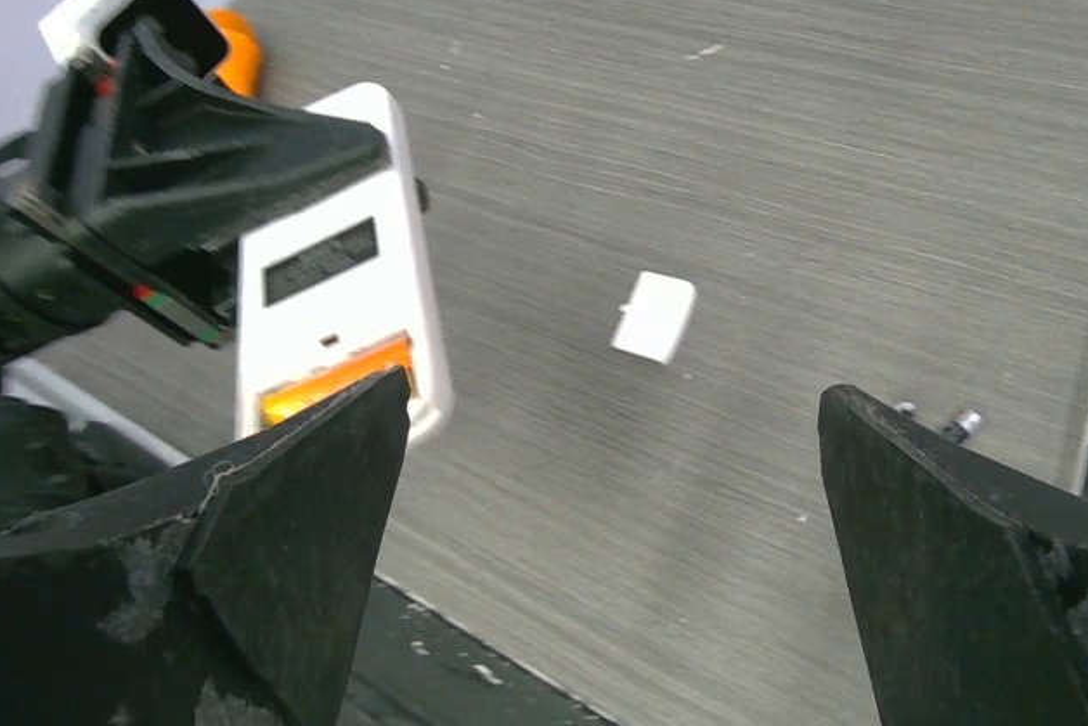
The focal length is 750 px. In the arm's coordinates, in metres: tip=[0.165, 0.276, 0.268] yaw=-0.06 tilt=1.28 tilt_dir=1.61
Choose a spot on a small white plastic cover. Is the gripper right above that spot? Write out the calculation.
Small white plastic cover: pixel (664, 297)
Where the gripper would land: (778, 529)
Error right in the picture: about -0.056 m
Error up in the picture: about 0.130 m
Picture right, in the arm's axes = (cos(yaw), sin(yaw)) = (cos(-0.06), sin(-0.06)) = (0.998, -0.060)
Picture up, in the arm's axes = (-sin(yaw), cos(yaw)) = (0.060, 0.998)
Move = error right * picture right + error up * picture up = -0.056 * (0.998, -0.060) + 0.130 * (0.060, 0.998) = (-0.048, 0.133) m
New position = tip + move = (0.165, 0.276) + (-0.048, 0.133) = (0.117, 0.409) m
Length of the move = sqrt((-0.048)^2 + 0.133^2) = 0.141 m
Lined up (within 0.02 m)? 0.141 >= 0.02, so no
